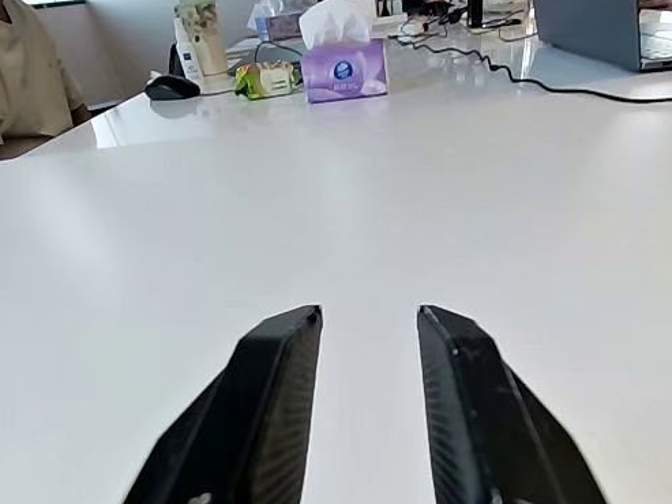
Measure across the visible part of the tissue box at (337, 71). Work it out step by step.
Actual size ≈ 12.1 cm
Endpoints: (302, 76), (385, 66)
Apparent size = √((385 − 302)² + (76 − 66)²) = 84 px
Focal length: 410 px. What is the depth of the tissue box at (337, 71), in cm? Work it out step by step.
Distance from the camera = focal length × actual size ÷ apparent size = 410 × 12.1 ÷ 84 = 59.1 cm
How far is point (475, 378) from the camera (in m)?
0.066
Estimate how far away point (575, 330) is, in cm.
19.4
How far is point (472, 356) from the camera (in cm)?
7.0
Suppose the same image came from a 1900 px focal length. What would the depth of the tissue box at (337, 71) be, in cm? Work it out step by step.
Distance from the camera = focal length × actual size ÷ apparent size = 1900 × 12.1 ÷ 84 = 273.7 cm
